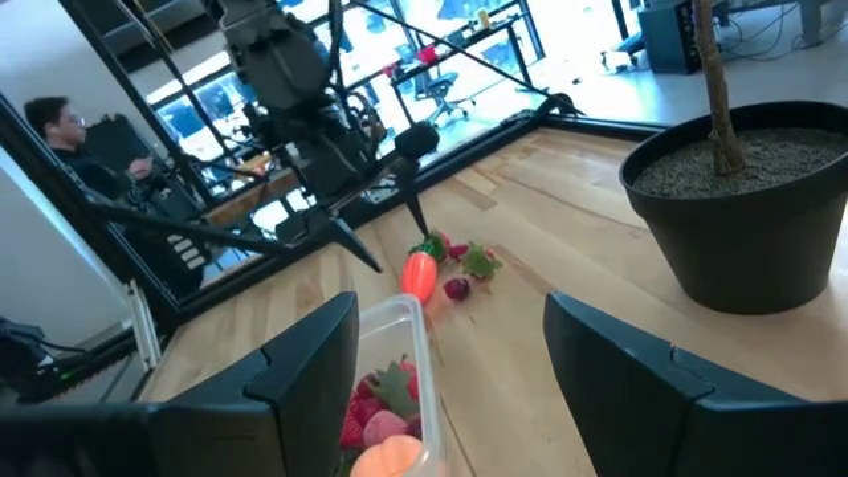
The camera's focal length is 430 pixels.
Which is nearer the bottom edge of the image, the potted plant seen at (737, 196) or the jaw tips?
The jaw tips
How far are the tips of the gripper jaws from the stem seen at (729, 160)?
23.4cm
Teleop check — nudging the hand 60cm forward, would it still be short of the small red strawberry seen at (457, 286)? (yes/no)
No
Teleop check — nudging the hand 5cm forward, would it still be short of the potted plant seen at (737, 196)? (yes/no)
Yes
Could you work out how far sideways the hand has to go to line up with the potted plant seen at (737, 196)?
Right 14.8cm
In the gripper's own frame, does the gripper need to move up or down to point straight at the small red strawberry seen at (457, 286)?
Down
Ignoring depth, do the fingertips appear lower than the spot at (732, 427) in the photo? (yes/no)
No
